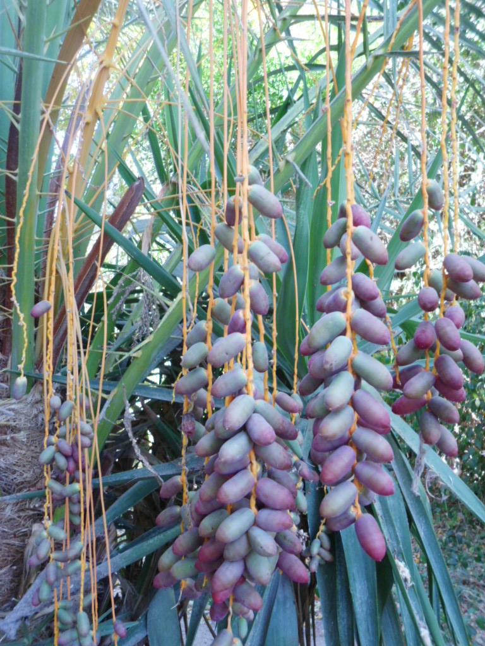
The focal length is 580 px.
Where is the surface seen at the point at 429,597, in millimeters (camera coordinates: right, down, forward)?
(310, 455, 959)

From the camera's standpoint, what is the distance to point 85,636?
706 millimetres

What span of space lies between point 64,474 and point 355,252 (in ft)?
1.63

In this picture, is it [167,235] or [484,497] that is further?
[484,497]

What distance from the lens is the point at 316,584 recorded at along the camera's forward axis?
1.00 metres

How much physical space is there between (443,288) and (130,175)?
0.77m

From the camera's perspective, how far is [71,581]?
0.88 m

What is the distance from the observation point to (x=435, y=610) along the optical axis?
957 mm

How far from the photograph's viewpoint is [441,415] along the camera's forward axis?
18.3 inches

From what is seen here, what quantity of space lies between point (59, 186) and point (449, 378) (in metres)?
0.81

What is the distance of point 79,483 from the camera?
725 millimetres

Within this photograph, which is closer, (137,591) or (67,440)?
(67,440)

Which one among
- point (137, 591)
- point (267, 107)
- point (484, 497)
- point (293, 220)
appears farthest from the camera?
point (484, 497)

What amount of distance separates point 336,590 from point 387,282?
650 mm

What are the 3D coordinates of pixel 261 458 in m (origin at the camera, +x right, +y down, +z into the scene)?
(0.01, 0.10, 0.43)

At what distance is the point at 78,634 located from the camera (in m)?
0.71

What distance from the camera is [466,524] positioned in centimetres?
295

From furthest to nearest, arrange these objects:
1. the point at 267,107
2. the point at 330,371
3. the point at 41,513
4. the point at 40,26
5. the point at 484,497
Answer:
the point at 484,497 → the point at 41,513 → the point at 40,26 → the point at 267,107 → the point at 330,371

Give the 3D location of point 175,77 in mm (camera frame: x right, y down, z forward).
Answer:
(-51, -187, 440)

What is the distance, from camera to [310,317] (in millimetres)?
1022

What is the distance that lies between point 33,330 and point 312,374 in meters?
0.65

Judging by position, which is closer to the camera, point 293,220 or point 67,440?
point 67,440

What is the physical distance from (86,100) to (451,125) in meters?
0.49
